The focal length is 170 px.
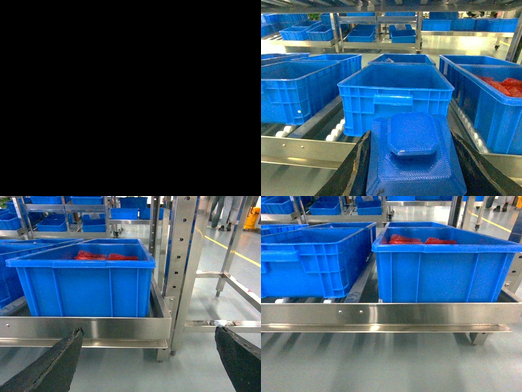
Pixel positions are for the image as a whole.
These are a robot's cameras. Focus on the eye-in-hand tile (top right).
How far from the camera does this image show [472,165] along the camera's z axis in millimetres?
64

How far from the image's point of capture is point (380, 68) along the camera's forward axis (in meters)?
0.862

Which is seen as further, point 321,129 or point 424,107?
point 321,129

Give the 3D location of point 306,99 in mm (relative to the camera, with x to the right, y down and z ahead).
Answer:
(-298, 6, 598)

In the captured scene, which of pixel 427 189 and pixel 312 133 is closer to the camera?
pixel 427 189

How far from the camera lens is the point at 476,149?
49.1cm

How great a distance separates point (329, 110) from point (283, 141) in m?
0.208

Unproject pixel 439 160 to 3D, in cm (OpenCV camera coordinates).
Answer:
(2.0, 2.6, 6.9)

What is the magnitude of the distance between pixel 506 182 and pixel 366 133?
61mm

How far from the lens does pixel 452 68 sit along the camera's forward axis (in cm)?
87.9

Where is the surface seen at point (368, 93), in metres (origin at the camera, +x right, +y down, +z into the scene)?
(-0.062, -0.012, 0.460)

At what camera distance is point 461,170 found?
0.070 metres

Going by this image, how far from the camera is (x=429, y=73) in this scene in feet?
2.752

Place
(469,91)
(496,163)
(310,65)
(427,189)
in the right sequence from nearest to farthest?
(427,189), (496,163), (469,91), (310,65)

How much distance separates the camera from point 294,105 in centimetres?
56.3

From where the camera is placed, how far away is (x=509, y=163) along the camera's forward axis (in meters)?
0.411

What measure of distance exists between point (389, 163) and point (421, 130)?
2.0 cm

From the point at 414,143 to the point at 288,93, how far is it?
58.5 cm

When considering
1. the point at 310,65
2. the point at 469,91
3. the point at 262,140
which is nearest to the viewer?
the point at 262,140

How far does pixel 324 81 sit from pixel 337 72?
0.157 metres

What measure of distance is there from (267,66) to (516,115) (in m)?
1.016

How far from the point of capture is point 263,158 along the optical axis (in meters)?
0.498

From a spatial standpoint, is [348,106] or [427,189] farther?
[348,106]
